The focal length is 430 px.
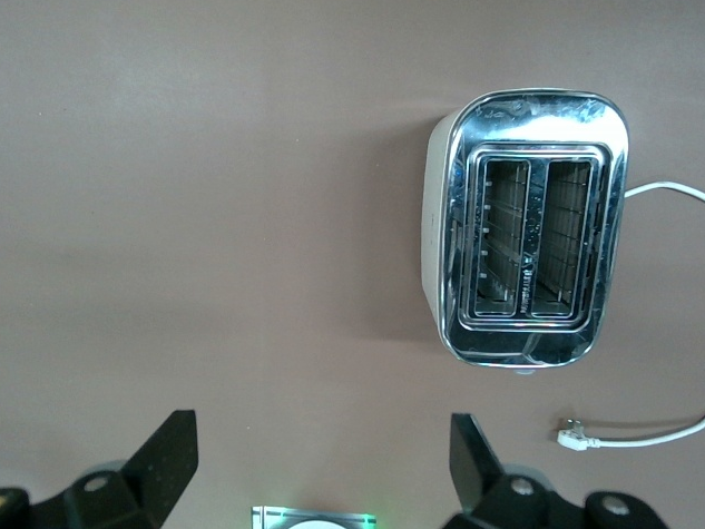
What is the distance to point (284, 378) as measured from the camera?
24.25 inches

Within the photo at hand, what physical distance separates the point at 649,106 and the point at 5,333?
0.910m

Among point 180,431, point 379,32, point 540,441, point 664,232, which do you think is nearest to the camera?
point 180,431

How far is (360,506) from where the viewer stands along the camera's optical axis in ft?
2.173

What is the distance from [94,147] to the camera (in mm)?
551

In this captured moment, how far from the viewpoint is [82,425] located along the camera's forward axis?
0.647 metres

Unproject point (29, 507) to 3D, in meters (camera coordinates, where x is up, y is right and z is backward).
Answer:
(-0.058, -0.078, -0.103)

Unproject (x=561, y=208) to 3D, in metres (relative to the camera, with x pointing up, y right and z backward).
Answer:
(0.053, 0.200, -0.409)

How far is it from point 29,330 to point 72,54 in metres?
0.381

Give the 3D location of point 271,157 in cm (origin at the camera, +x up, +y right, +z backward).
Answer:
(13.5, -10.3, -54.6)

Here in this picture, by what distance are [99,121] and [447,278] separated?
1.558ft

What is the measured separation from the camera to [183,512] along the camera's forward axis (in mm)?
677

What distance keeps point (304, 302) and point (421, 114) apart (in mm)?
286

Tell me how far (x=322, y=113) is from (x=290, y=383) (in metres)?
0.372

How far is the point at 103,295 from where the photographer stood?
0.597 meters

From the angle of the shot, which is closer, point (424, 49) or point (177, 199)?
point (424, 49)

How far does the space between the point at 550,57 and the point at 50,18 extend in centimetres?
60.2

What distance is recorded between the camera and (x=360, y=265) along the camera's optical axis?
57.4cm

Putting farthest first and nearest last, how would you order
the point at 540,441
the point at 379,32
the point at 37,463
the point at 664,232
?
the point at 37,463 → the point at 540,441 → the point at 664,232 → the point at 379,32

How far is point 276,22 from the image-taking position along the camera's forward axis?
51.0 cm

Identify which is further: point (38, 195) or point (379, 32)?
point (38, 195)

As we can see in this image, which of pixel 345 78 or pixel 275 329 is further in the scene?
pixel 275 329

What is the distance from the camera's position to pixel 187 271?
58.5cm
